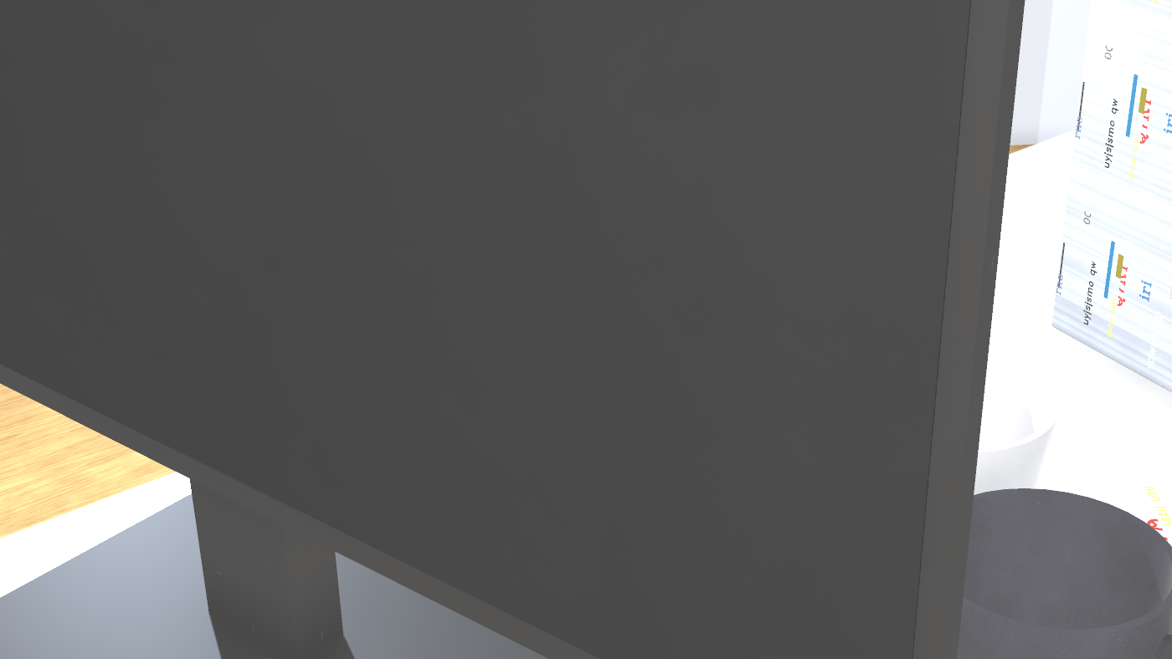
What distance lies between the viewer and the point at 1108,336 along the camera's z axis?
36.24 inches

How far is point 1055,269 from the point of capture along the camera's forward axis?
102.6cm

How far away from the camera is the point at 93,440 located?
2.438 metres

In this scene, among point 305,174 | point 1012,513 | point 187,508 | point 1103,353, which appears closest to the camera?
point 305,174

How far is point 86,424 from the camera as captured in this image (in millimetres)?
702

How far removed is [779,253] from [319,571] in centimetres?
31.0

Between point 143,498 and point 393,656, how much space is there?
0.627ft

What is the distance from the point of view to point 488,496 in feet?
1.802

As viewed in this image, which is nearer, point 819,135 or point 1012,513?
point 819,135

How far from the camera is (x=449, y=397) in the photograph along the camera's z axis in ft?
1.782

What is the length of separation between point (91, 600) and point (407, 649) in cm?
14.3

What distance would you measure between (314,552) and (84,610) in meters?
0.118

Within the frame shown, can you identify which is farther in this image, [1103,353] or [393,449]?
[1103,353]

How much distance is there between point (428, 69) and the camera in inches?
19.44

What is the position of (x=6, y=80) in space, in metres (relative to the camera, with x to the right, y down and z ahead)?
(-0.219, -0.094, 0.642)

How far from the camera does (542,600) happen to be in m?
0.551

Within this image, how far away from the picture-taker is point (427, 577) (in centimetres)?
58.8

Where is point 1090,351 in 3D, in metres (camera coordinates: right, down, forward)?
(0.277, 0.012, 0.932)

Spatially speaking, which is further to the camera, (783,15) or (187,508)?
(187,508)

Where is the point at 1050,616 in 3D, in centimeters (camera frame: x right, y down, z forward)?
(18.1, 11.2, 66.4)

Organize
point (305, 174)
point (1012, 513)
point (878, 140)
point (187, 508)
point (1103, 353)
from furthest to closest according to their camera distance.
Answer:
1. point (1103, 353)
2. point (187, 508)
3. point (1012, 513)
4. point (305, 174)
5. point (878, 140)

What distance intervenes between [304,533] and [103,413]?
11.8 cm

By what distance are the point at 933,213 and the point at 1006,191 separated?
76.4 cm
